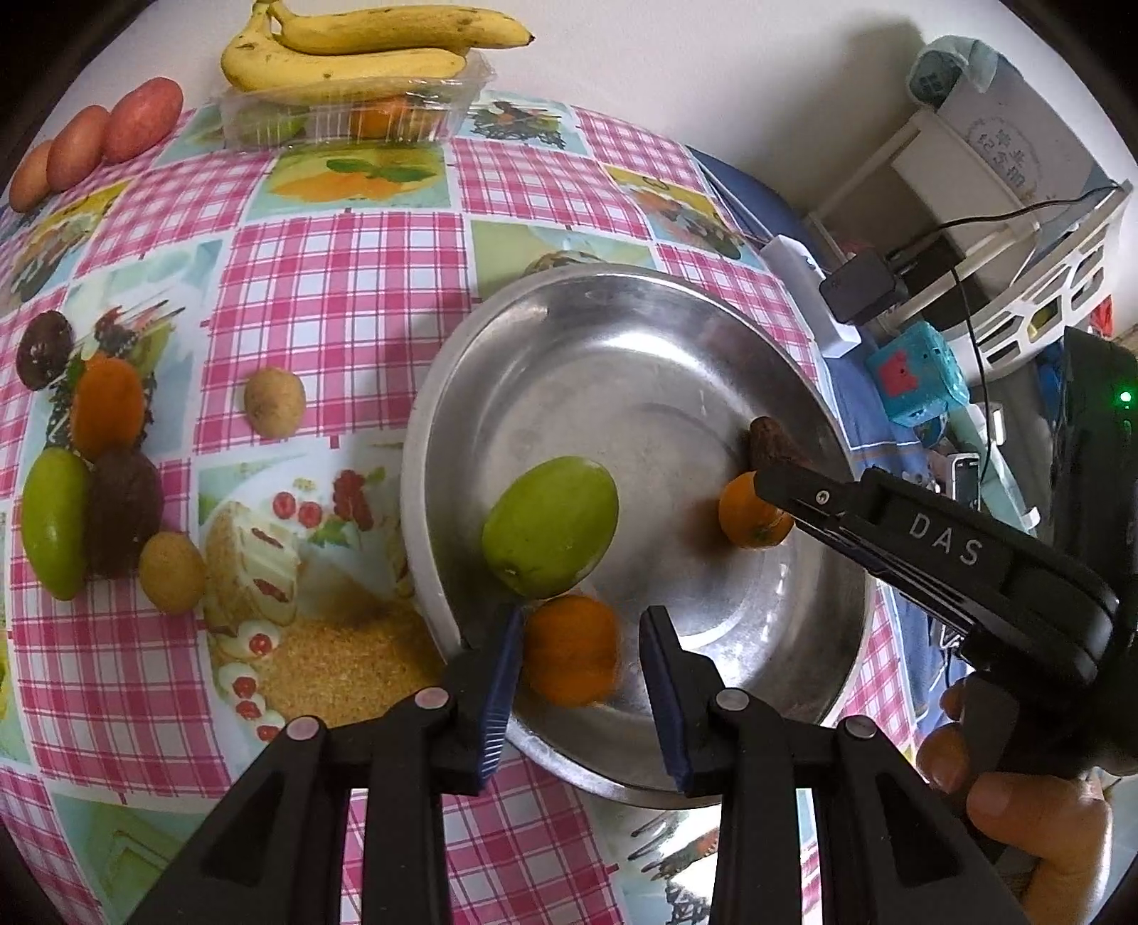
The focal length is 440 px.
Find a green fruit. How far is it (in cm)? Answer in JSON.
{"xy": [551, 528], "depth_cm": 13.0}
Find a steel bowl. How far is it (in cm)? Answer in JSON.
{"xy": [622, 367], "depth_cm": 20.3}
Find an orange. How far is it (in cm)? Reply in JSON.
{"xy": [752, 525], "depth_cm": 17.8}
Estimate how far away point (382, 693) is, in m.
0.12
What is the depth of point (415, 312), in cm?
16.7
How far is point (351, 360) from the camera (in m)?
0.15
